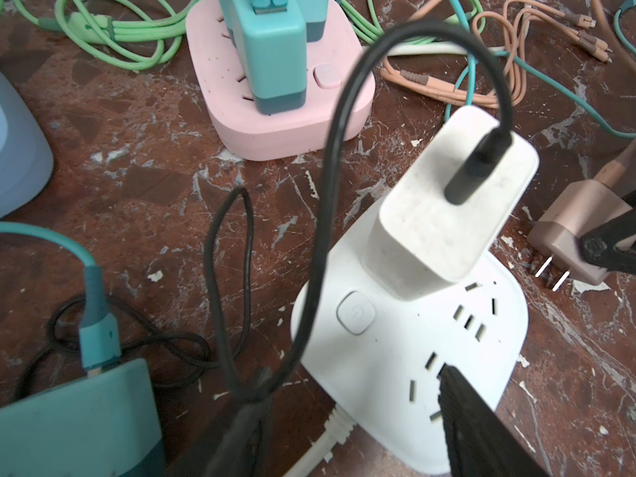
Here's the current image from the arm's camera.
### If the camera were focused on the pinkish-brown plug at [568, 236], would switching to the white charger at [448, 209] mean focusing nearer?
yes

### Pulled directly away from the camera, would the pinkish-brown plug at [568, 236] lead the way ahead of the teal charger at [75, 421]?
yes

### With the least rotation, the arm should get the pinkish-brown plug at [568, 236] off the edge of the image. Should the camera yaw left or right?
left

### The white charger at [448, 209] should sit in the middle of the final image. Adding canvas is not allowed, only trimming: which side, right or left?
left

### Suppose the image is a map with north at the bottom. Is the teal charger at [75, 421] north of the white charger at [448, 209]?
yes

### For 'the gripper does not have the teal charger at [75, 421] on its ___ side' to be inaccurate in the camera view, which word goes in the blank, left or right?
left

